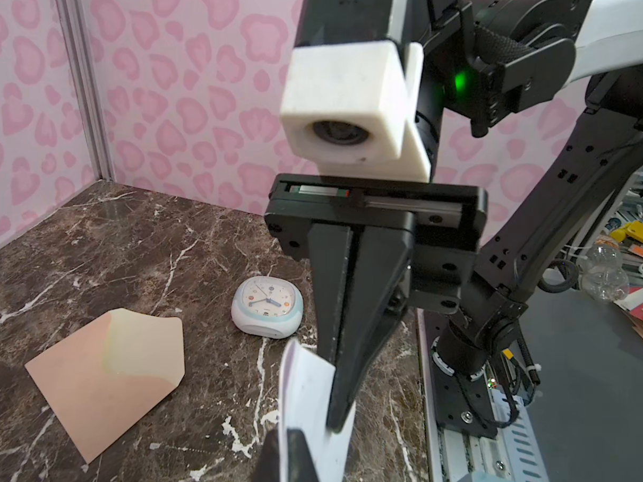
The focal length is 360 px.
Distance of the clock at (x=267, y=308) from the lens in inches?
20.2 inches.
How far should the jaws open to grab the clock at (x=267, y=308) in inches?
4.1 inches.
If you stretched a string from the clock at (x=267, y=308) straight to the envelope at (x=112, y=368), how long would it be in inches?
8.3 inches.
